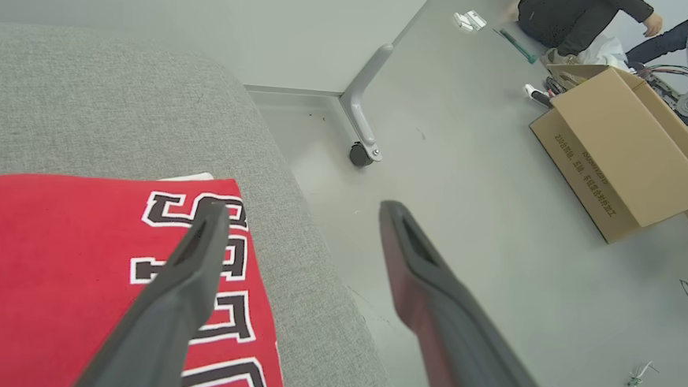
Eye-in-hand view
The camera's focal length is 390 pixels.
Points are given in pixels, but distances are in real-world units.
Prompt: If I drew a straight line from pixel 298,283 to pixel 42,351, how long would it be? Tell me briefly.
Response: Around 170 mm, point to point.

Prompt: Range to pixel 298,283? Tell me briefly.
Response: 287 mm from the camera.

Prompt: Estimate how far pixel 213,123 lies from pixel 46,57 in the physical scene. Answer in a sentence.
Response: It comes to 136 mm.

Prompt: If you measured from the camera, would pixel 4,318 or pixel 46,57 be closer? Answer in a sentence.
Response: Pixel 4,318 sits closer.

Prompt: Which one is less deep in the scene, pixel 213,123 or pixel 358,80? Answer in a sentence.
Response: Pixel 213,123 is closer to the camera.

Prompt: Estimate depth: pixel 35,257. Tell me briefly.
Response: About 152 mm from the camera.

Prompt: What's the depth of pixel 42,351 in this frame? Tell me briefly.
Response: 141 mm from the camera.

